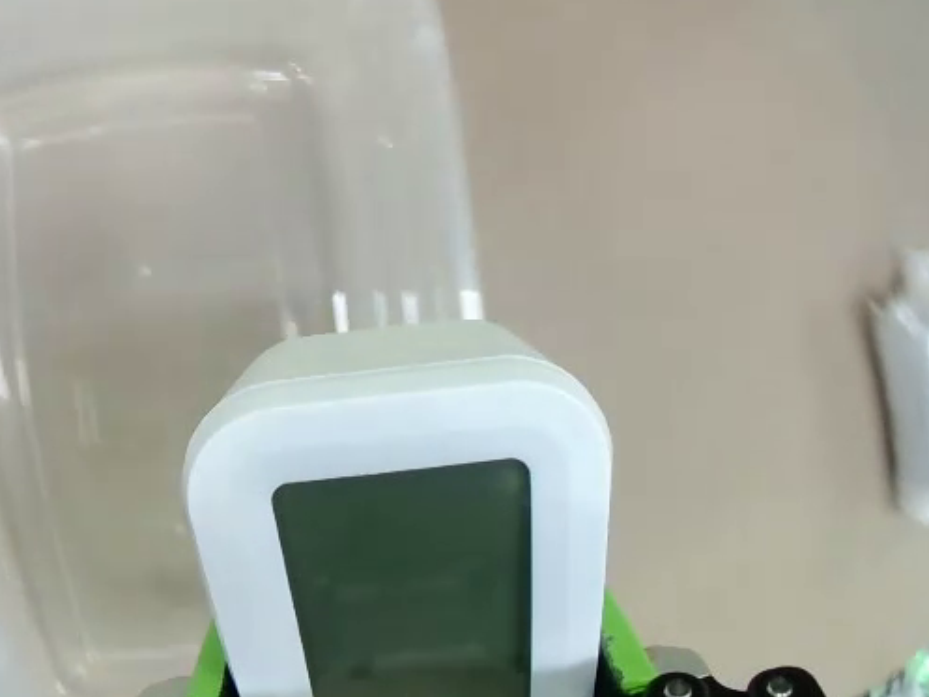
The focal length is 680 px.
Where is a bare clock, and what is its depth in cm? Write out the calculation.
Pixel: (406, 576)
Edge pixels: (210, 589), (602, 575)
Span in the image = √((602 - 210)² + (589 - 575)²) = 392 px
True span ≈ 6.6 cm
Depth = focal length · true span / span in the image = 680 · 6.6 / 392 = 11.4 cm
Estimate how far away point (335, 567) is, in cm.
10.6
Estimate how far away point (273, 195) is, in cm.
27.9
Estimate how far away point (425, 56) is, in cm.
28.1
